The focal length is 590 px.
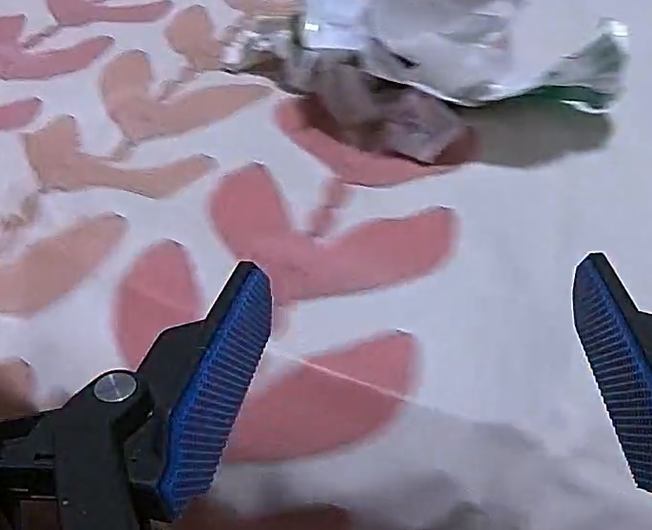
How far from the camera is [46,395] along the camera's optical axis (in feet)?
0.649

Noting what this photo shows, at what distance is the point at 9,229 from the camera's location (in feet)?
0.738

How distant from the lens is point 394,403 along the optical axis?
198mm

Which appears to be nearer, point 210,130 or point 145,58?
point 210,130

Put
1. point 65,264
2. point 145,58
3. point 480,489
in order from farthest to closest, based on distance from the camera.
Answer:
point 145,58
point 65,264
point 480,489

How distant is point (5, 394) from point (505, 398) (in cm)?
18.6

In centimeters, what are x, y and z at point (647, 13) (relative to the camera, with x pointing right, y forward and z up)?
(29.8, 44.7, 22.4)

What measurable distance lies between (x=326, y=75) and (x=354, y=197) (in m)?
0.070

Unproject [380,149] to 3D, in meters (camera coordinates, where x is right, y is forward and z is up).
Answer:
(0.027, 0.287, 0.057)

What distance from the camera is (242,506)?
195 mm

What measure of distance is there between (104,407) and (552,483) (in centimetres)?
16.7

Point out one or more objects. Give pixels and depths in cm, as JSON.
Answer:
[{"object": "bed", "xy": [515, 491], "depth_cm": 18.9}, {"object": "white leaf-patterned bedspread", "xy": [59, 53], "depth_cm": 31.9}]

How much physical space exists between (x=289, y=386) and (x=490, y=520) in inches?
3.30

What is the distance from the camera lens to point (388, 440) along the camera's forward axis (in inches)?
7.58

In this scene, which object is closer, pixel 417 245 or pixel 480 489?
pixel 480 489

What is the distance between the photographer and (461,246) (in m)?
0.249

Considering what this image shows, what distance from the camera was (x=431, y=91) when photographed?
275 mm

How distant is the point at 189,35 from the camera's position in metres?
0.346
